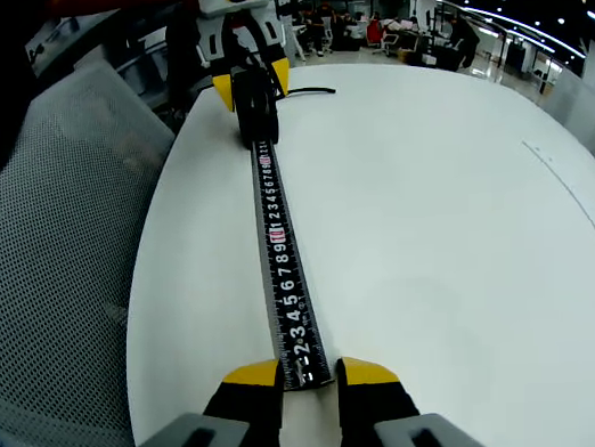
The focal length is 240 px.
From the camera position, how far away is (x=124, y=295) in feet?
0.581

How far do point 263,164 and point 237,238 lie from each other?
0.082 meters

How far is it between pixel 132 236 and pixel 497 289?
34.7 centimetres

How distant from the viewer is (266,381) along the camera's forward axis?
7.9 cm

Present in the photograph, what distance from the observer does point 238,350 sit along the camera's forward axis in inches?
5.03

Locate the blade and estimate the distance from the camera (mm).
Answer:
[280,251], 159 mm

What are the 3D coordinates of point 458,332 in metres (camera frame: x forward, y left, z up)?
(0.116, -0.102, -0.067)

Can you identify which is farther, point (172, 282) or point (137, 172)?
point (137, 172)

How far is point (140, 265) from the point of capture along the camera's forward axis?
17.8 centimetres

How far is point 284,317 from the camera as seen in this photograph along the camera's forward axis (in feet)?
0.406

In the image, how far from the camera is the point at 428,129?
279 millimetres

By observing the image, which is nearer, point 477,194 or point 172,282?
point 172,282

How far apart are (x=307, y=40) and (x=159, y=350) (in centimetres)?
512.5

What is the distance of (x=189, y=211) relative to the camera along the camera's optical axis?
21.3 cm

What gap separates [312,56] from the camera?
362.3 centimetres

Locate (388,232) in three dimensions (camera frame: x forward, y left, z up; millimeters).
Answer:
(173, -68, -6)

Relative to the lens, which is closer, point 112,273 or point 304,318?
point 304,318
